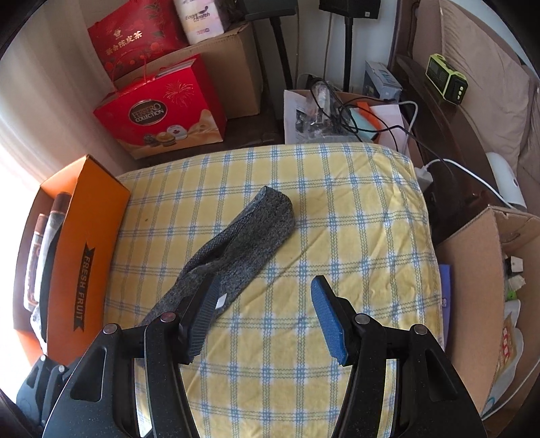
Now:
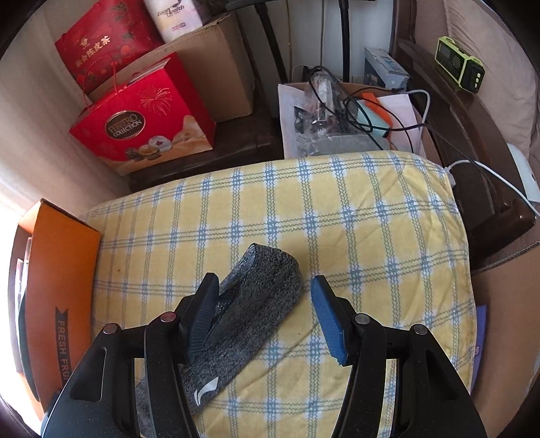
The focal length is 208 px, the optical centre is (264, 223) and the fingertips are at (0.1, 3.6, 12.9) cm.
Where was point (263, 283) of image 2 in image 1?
[268, 212]
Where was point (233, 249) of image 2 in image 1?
[246, 200]
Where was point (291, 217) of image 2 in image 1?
[288, 180]
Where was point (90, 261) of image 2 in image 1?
[118, 214]
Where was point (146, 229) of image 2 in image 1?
[176, 188]
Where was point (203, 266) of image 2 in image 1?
[222, 211]
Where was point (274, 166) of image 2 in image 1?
[278, 148]
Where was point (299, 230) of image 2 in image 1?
[294, 189]
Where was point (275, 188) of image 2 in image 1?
[278, 162]
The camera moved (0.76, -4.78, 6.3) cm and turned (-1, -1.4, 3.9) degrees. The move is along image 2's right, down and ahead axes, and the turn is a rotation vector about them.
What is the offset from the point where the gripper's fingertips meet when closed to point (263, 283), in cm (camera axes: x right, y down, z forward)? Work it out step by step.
Match in image 1: (268, 212)
Lens distortion: small
With the camera's turn undone = (268, 212) rotated by (1, 1.4, -3.9) degrees = (272, 208)
Disparity in y = 208 - 283 = -75 px
Pixels from centre = 208 - 223 = -15 px
Depth = (focal length * move down - pixels from centre * move ahead) / disparity = (208 * (-4.78) - (-15) * 6.3) / (-75) = (-994.24 - (-94.5)) / (-75) = -899.74 / (-75) = 12.0 cm
Right of the camera = (x - centre x) * depth / focal length = (263 - 264) * 12.0 / 208 = -0.1 cm
Down from the camera = (y - centre y) * depth / focal length = (283 - 223) * 12.0 / 208 = 3.5 cm
From the fingertips = (right, down, depth) - fingertips = (-0.1, 3.5, 12.0) - (0.1, 3.6, 12.9) = (-0.2, -0.1, -0.9) cm
Would the fingertips close on that exact spot? yes
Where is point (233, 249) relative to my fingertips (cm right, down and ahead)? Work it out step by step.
Match in image 1: (246, 200)
Lens distortion: small
With the camera's turn undone = (246, 200) rotated by (1, 1.4, -3.9) degrees = (249, 197)
Disparity in y = 197 - 249 = -52 px
Pixels from centre = 197 - 223 = -26 px
Depth = (focal length * move down - pixels from centre * move ahead) / disparity = (208 * (-4.78) - (-26) * 6.3) / (-52) = (-994.24 - (-163.8)) / (-52) = -830.44 / (-52) = 16.0 cm
Right of the camera = (x - centre x) * depth / focal length = (233 - 264) * 16.0 / 208 = -2.4 cm
Down from the camera = (y - centre y) * depth / focal length = (249 - 223) * 16.0 / 208 = 2.0 cm
From the fingertips = (right, down, depth) - fingertips = (-2.4, 2.0, 16.0) - (0.1, 3.6, 12.9) = (-2.5, -1.6, 3.1) cm
Would the fingertips close on that exact spot? no
